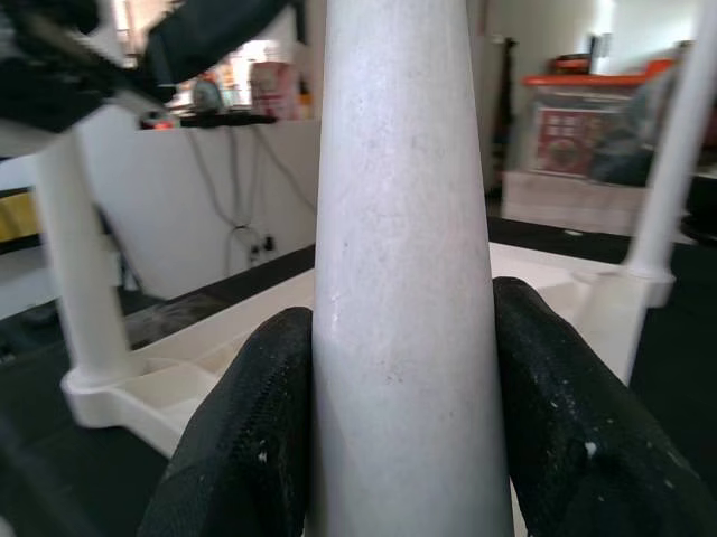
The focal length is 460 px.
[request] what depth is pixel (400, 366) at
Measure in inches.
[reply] Roughly 2.9 in from the viewpoint.
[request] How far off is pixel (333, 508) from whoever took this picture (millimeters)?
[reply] Maybe 72 mm.
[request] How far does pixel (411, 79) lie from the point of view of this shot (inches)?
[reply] Approximately 3.3 in.
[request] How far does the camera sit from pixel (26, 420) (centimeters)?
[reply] Depth: 37.4 cm.
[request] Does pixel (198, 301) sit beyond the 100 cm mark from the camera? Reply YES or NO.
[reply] NO.
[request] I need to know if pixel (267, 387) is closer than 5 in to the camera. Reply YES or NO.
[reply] YES.
